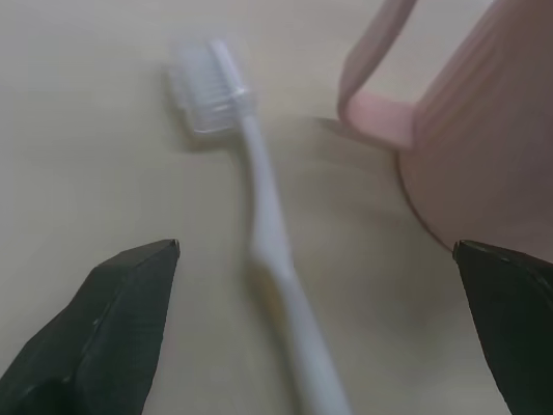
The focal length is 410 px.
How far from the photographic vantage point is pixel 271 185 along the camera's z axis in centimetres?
12.6

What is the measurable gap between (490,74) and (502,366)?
0.230 feet

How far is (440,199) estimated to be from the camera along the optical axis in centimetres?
12.5

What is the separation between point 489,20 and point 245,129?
0.07 metres

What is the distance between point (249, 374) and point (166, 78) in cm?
9.6

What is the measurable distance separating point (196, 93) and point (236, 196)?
0.129ft

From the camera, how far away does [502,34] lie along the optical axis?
0.10m

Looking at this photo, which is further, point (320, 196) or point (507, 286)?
point (320, 196)

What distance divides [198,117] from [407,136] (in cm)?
7.0

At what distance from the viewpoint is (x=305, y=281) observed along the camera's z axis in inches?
4.47

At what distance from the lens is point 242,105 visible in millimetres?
137

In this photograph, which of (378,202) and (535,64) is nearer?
(535,64)

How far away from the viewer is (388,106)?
14.5 centimetres

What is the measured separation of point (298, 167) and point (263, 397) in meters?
0.07

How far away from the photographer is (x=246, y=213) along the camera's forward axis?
0.397 feet

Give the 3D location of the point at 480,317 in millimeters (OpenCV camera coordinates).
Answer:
(44, 24, 86)

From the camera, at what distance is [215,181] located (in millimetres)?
125

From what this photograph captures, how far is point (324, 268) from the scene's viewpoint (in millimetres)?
117

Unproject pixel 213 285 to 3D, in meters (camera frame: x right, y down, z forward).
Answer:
(-0.017, 0.021, 0.109)

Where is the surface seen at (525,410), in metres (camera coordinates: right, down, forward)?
(0.044, 0.036, 0.069)
